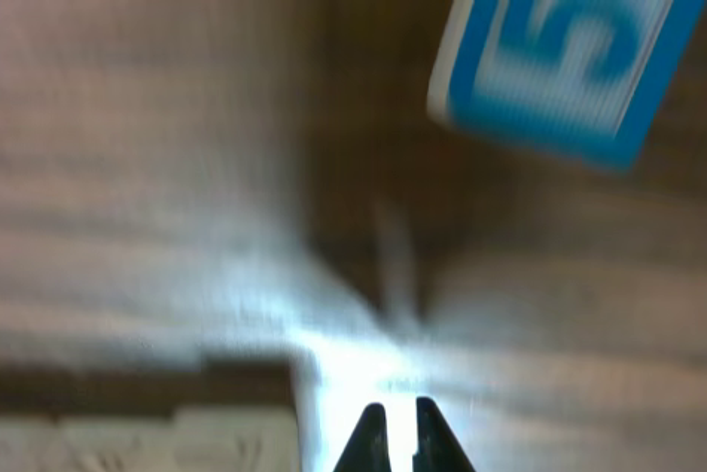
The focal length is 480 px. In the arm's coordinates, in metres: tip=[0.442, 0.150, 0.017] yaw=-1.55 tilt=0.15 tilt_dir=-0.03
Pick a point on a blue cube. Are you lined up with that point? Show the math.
Blue cube: at (555, 67)
Where the gripper would land: (385, 380)
Offset right in the picture ~ 0.023 m
Offset up in the picture ~ 0.068 m
Picture right, in the arm's axes = (cos(yaw), sin(yaw)) = (cos(-1.55), sin(-1.55)) = (0.021, -1.000)
Picture up, in the arm's axes = (-sin(yaw), cos(yaw)) = (1.000, 0.021)
Move = offset right * picture right + offset up * picture up = 0.023 * (0.021, -1.000) + 0.068 * (1.000, 0.021) = (0.068, -0.022) m
Target = tip + move = (0.442, 0.150) + (0.068, -0.022) = (0.510, 0.128) m
Length of the move = sqrt(0.068**2 + (-0.022)**2) = 0.071 m
Lined up (within 0.02 m)? 0.071 >= 0.02, so no
